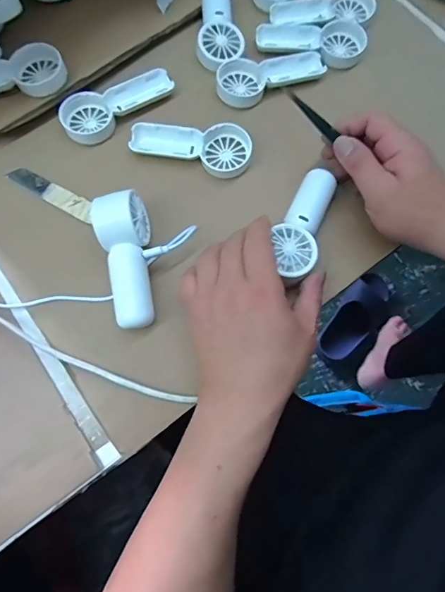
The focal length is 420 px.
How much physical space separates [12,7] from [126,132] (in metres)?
0.153

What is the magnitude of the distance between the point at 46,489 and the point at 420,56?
553mm

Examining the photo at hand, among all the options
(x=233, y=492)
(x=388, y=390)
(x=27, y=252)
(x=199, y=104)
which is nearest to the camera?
(x=233, y=492)

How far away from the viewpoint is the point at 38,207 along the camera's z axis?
0.373m

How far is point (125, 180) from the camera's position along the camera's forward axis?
38.1cm

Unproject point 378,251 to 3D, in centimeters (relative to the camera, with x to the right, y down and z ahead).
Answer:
(13.9, -4.0, 36.9)

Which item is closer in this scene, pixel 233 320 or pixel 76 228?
pixel 233 320

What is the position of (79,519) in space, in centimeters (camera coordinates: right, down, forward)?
(-29.7, 46.3, 89.3)

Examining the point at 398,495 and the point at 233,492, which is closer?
the point at 233,492

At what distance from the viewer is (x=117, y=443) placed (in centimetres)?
32.5

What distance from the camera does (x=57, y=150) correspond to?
0.389 metres

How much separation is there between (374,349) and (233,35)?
0.742 metres

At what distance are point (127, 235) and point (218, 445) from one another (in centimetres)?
16.9

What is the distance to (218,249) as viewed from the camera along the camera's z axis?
0.330 m

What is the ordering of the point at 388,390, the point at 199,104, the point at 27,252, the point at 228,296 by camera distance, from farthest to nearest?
1. the point at 388,390
2. the point at 199,104
3. the point at 27,252
4. the point at 228,296

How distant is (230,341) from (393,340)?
0.757m

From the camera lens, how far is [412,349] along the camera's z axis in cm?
85.3

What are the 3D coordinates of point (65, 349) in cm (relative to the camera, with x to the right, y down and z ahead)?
(-12.7, 4.3, 34.0)

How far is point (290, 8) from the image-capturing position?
43.1cm

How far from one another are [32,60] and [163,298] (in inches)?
10.13

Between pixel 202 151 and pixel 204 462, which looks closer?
pixel 204 462

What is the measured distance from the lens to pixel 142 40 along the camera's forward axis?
0.411 meters

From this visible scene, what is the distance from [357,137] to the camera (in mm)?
346
